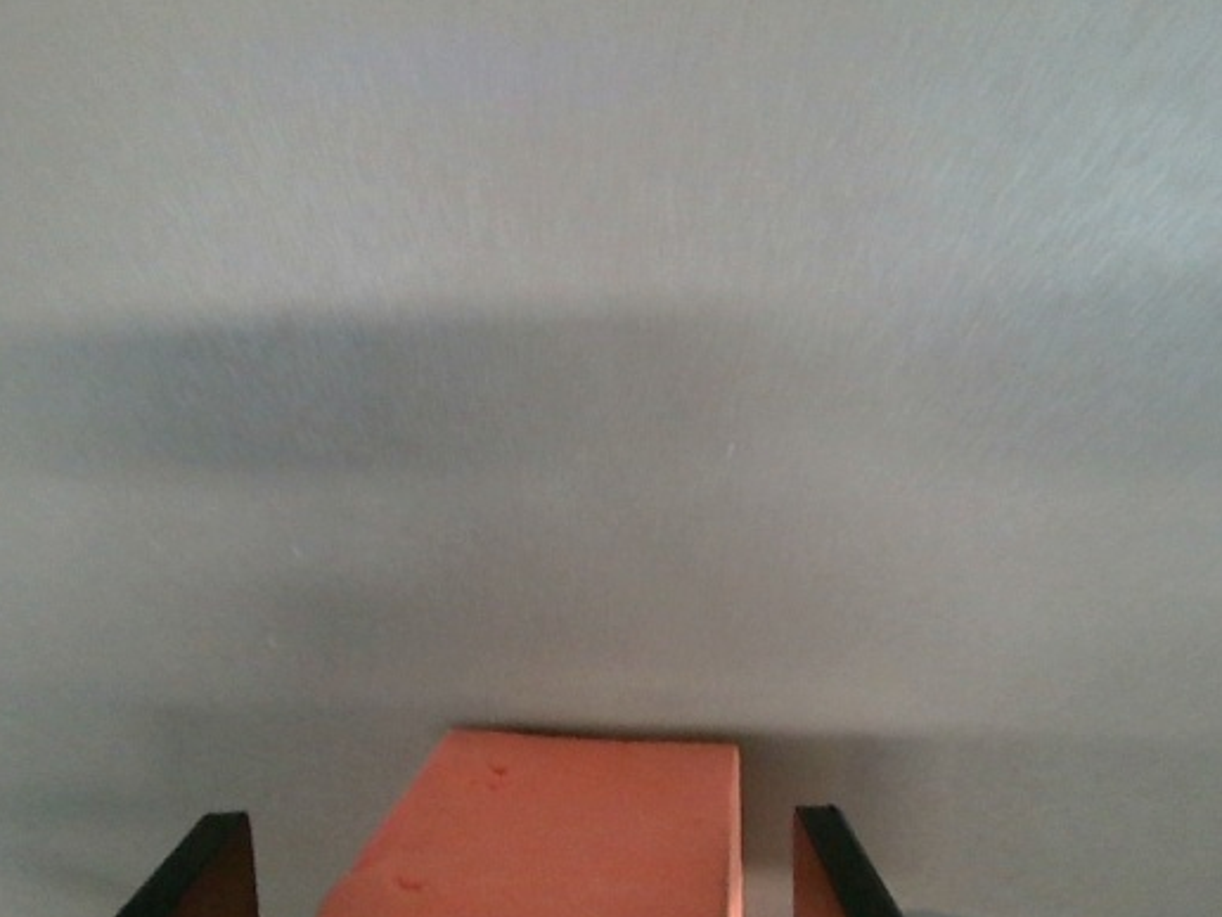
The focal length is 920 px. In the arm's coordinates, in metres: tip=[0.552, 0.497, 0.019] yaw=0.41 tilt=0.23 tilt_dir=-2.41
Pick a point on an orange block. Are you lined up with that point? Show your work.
Orange block: at (545, 896)
Going straight down, the gripper lands at: (525, 825)
Error right in the image ~ 0.011 m
Error up in the image ~ 0.006 m, after correcting for the viewing angle (in raw pixels, the point is below the landing spot)
Image right, in the arm's axes = (cos(yaw), sin(yaw)) = (cos(0.41), sin(0.41)) = (0.917, 0.399)
Image up, in the arm's axes = (-sin(yaw), cos(yaw)) = (-0.399, 0.917)
Move = error right * image right + error up * image up = 0.011 * (0.917, 0.399) + 0.006 * (-0.399, 0.917) = (0.008, 0.010) m
Goal = tip + move = (0.552, 0.497) + (0.008, 0.010) = (0.560, 0.507) m
Length of the move = sqrt(0.008**2 + 0.010**2) = 0.013 m
Lined up (within 0.02 m)? 0.013 < 0.02, so yes
